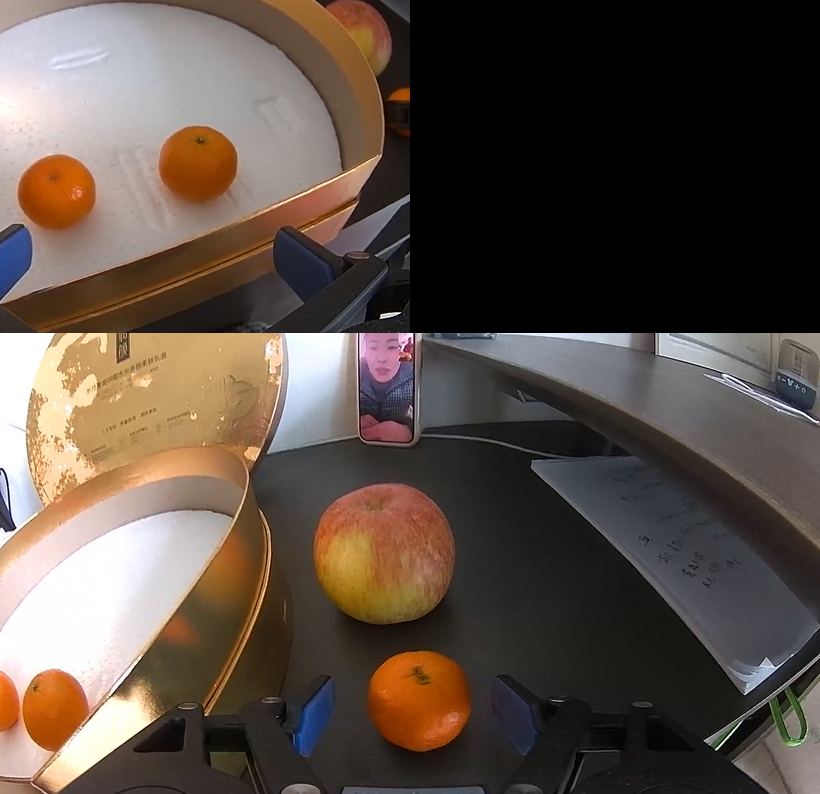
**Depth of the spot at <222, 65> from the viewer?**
34.6 cm

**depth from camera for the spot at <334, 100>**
30.9 cm

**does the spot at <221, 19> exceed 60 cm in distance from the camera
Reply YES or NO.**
NO

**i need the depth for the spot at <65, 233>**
23.7 cm

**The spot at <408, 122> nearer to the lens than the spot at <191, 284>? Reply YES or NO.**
NO

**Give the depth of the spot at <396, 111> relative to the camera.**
25.6 cm

